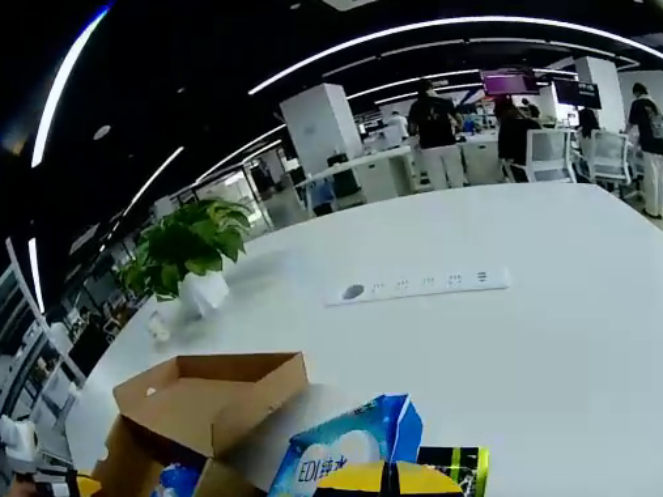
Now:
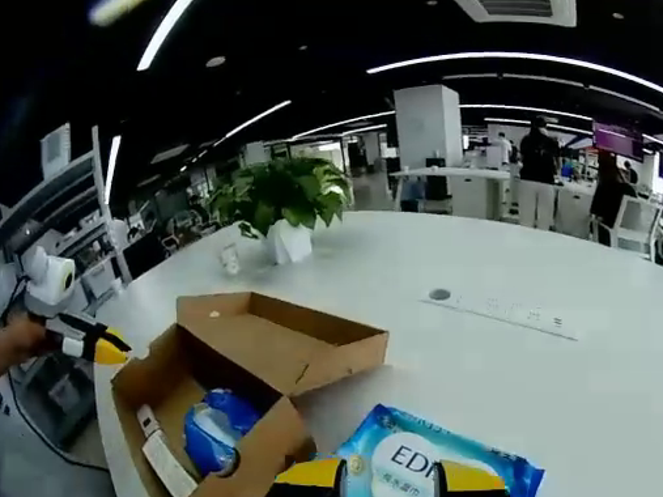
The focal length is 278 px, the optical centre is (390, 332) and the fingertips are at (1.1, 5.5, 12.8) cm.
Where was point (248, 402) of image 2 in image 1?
[196, 469]
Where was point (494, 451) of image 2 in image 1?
[439, 449]
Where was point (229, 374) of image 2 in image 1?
[173, 448]
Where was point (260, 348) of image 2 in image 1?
[192, 412]
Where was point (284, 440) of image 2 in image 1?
out of view
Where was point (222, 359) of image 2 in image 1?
[159, 436]
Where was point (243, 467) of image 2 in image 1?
out of view
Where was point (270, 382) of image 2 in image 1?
[196, 448]
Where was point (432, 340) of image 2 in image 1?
[353, 342]
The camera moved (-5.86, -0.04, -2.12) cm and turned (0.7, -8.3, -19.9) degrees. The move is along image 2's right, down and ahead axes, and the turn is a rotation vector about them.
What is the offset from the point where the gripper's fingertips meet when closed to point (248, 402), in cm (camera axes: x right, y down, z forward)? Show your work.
In image 1: (196, 469)
Lens distortion: too large to triangulate
Depth by eye ≈ 25.1 cm
Right of the camera ≈ -14.5 cm
Down from the camera ≈ 7.2 cm
Offset = (right, down, depth) − fingertips = (-14.5, 7.2, 25.1) − (1.1, 5.5, 12.8) = (-15.6, 1.7, 12.3) cm
Between the fingers? no
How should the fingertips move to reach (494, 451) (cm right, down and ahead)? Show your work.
In image 1: (439, 449)
Lens distortion: too large to triangulate
Depth by eye ≈ 20.6 cm
Right of the camera ≈ 8.7 cm
Down from the camera ≈ 10.0 cm
Offset = (right, down, depth) − fingertips = (8.7, 10.0, 20.6) − (1.1, 5.5, 12.8) = (7.6, 4.5, 7.8) cm
Between the fingers? no
